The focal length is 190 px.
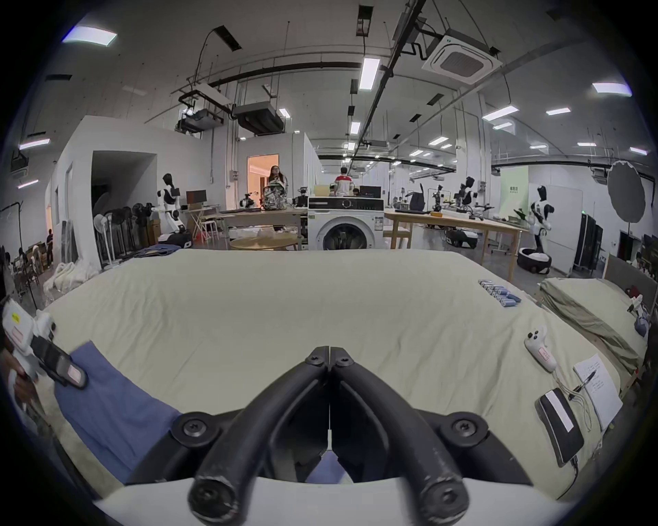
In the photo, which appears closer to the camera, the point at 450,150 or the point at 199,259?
the point at 199,259

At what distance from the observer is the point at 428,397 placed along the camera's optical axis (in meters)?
0.231

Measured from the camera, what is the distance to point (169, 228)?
321.4 cm

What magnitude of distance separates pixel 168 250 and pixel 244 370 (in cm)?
102.9

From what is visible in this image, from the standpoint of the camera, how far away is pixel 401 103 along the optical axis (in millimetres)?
5951

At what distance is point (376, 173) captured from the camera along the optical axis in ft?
24.922

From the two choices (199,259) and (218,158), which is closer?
(199,259)

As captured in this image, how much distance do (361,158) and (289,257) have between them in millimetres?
8060

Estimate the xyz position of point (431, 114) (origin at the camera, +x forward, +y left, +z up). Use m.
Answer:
(6.335, -4.667, 6.773)

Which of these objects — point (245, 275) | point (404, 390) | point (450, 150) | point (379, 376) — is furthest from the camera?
point (450, 150)

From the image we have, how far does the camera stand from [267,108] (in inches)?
155.31

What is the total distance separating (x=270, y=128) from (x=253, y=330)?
652.9 centimetres

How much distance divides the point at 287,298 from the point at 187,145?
6.520 meters

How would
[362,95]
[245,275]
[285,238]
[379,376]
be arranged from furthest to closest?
1. [362,95]
2. [285,238]
3. [245,275]
4. [379,376]

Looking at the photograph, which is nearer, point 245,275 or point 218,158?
point 245,275

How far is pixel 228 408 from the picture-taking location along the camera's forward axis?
0.213 metres

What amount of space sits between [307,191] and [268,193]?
131.6 centimetres

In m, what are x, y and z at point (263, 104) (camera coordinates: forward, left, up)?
(3.880, 1.763, 4.250)

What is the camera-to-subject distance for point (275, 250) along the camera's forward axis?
1.669 metres

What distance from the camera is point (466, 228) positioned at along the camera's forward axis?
3.645 meters

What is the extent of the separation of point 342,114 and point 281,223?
865.7 cm

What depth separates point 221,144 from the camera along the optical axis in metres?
4.832

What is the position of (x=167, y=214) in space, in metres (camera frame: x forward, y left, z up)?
(2.877, 3.159, 0.957)
